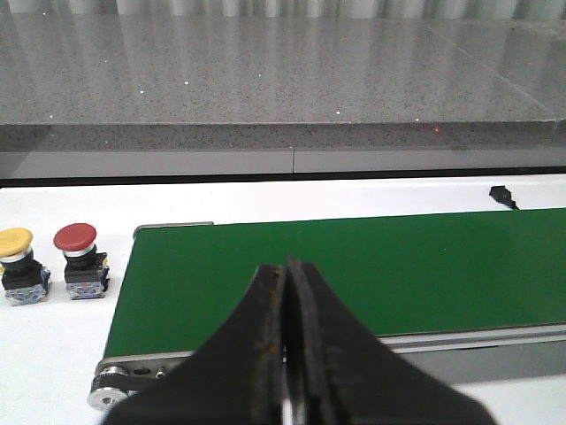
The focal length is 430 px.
**Looking at this photo, what's the depth of the red button at (75, 236)?**
42.2 centimeters.

**Planning a pinch grasp on the red button at (75, 236): how wide is it?**
3.8 centimeters.

